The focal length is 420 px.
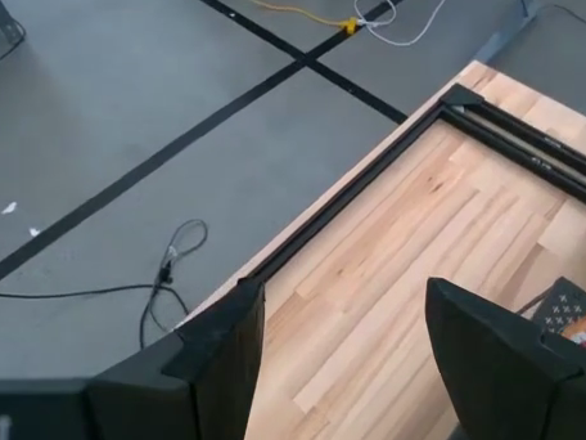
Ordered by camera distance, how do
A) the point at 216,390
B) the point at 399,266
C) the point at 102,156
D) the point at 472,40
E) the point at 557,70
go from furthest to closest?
the point at 472,40
the point at 557,70
the point at 102,156
the point at 399,266
the point at 216,390

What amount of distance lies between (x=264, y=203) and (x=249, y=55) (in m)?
0.94

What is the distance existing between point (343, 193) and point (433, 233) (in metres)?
0.15

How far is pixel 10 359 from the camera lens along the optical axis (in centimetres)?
137.6

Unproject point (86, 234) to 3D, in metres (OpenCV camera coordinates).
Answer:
(-0.789, 0.057, 1.622)

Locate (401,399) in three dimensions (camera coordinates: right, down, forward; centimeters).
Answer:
(13.1, 21.6, 49.0)

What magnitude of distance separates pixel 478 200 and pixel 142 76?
1926 millimetres

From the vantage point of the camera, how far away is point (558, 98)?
1.97 m

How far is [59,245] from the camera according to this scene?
1600mm

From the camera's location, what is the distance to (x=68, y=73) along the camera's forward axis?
6.998 ft

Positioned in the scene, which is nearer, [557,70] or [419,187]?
[419,187]

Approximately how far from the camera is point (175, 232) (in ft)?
5.32

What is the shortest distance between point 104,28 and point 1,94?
638 mm

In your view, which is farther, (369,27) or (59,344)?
(369,27)

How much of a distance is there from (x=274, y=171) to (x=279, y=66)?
2.272ft

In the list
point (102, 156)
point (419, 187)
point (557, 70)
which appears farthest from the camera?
point (557, 70)

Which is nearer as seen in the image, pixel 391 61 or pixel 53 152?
pixel 53 152

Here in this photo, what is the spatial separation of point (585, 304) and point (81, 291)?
1522 mm

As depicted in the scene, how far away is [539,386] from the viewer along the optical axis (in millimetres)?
60

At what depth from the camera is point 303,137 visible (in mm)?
1878

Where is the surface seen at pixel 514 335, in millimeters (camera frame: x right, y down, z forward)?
(39, 20, 70)

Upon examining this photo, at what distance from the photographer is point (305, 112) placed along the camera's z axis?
1.97 metres

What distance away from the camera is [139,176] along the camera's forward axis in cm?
177.0
